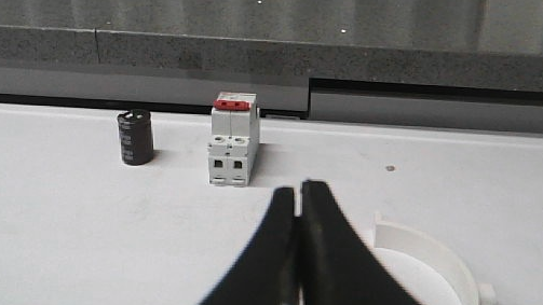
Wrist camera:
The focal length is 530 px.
**What's the small dark cylinder at (x=135, y=137)'s width?**
About 3.0 cm

**From end to end, how long is the small dark cylinder at (x=135, y=137)?**
About 5.3 cm

